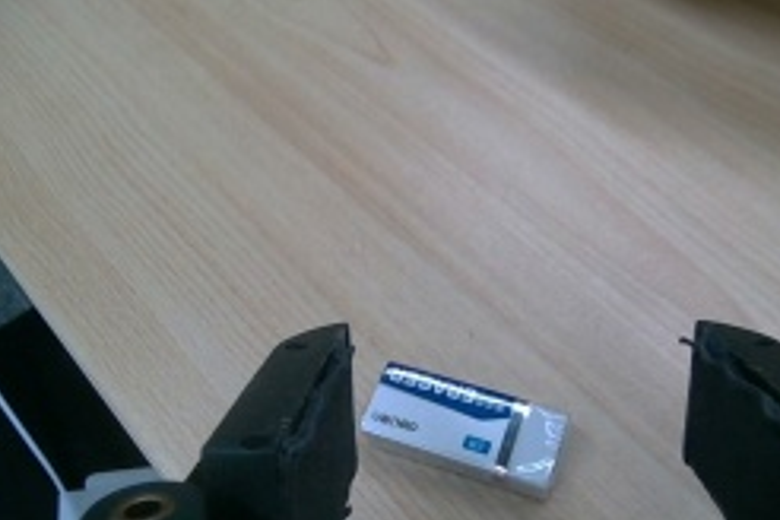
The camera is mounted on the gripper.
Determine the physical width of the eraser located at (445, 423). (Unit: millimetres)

18

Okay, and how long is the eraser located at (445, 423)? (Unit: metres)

0.043

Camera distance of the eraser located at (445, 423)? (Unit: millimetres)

152

